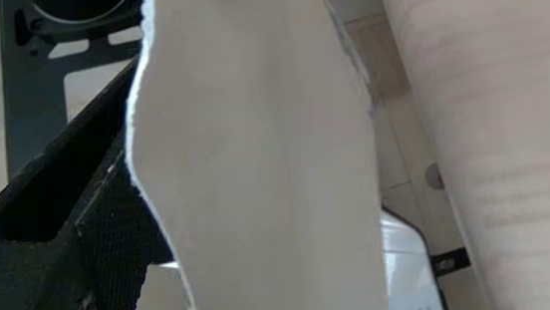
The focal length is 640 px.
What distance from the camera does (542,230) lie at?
286mm

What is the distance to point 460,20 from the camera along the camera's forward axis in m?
0.320

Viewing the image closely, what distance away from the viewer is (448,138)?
1.022 feet

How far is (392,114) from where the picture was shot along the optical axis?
112.9 cm

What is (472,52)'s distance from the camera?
1.033ft

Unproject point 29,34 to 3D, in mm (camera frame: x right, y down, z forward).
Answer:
(-196, -100, 556)

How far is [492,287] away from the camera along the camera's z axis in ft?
0.953

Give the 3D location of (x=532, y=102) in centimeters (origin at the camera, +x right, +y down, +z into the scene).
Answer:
(12.7, -2.5, 30.2)

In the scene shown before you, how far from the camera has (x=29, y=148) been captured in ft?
1.756

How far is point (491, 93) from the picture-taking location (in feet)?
1.010

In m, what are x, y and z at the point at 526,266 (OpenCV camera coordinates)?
(0.114, 0.051, 0.285)

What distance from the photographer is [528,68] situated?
1.005 feet
